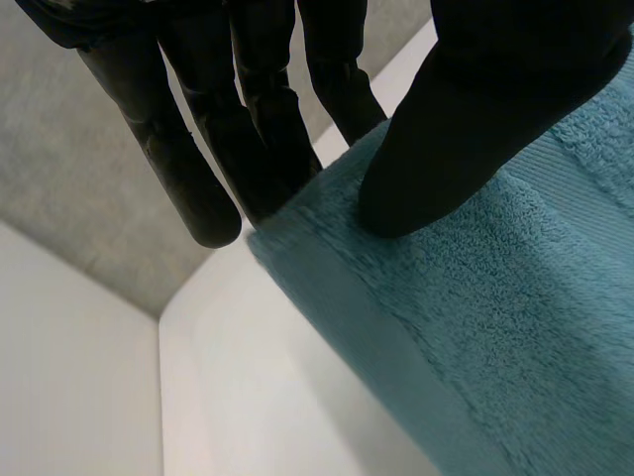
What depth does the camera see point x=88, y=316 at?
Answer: 51 centimeters
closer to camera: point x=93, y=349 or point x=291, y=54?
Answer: Point x=93, y=349
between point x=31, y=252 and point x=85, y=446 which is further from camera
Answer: Point x=31, y=252
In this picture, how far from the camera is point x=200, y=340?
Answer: 49 centimeters
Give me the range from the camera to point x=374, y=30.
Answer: 70 centimeters
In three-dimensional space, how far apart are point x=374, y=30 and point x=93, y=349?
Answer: 67 centimeters
